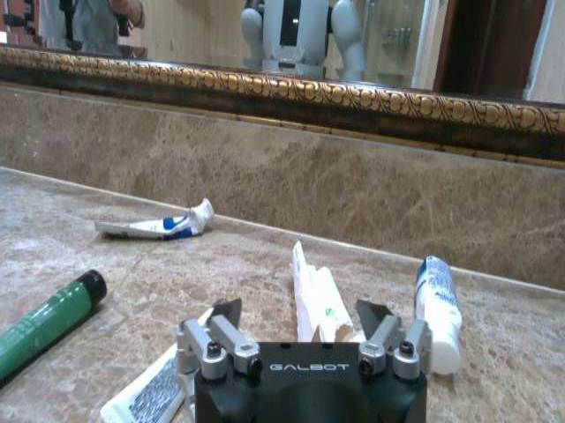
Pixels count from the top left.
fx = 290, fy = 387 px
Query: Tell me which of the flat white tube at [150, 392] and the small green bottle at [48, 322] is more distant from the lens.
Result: small green bottle
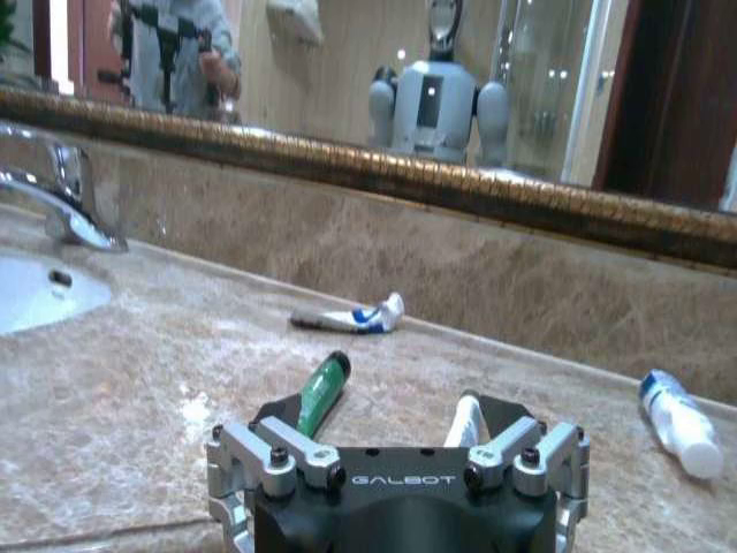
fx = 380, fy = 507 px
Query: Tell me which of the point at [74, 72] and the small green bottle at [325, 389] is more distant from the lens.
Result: point at [74, 72]
